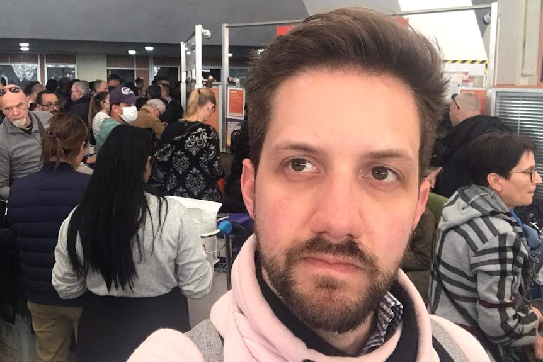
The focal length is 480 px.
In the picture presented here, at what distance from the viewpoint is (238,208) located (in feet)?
11.2

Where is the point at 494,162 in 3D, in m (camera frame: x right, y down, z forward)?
(0.91, -0.08, 1.94)

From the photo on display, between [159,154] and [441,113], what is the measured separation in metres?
2.75

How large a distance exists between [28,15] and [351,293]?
11.6m

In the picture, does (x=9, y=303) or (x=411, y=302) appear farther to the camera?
(x=9, y=303)

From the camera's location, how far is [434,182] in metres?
3.33

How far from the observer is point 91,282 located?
6.60ft

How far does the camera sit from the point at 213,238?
2531 millimetres

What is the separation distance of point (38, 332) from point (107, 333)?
2.16 feet

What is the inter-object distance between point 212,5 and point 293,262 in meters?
10.9

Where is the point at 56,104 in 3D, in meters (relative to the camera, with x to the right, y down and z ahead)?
(-2.37, -0.85, 5.26)

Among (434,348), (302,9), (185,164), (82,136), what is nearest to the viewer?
(434,348)

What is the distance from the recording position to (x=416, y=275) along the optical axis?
2.55m

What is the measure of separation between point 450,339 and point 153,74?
51.8 ft

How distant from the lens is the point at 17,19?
1035 cm

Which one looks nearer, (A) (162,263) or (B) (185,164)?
(A) (162,263)

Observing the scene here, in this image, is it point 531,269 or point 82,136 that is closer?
point 531,269

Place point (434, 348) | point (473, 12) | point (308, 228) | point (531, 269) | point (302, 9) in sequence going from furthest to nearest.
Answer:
1. point (302, 9)
2. point (473, 12)
3. point (531, 269)
4. point (434, 348)
5. point (308, 228)

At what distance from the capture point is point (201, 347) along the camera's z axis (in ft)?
2.51

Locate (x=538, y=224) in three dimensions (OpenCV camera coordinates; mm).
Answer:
(1530, 249, 2742)

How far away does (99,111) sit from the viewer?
461 centimetres

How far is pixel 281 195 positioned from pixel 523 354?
1.63m

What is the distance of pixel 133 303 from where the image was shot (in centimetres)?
201
